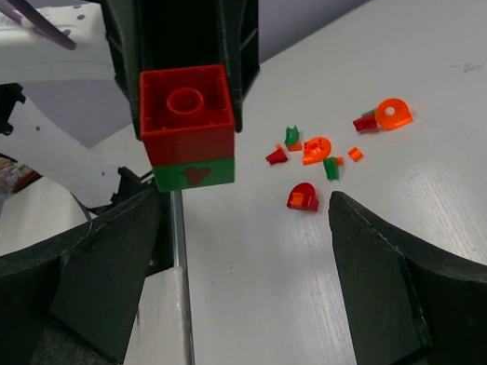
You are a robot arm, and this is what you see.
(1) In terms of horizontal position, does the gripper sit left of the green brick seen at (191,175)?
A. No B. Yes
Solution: A. No
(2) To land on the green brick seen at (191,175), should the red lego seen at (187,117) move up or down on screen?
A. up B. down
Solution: B. down
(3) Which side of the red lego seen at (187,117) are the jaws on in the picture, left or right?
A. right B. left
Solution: A. right
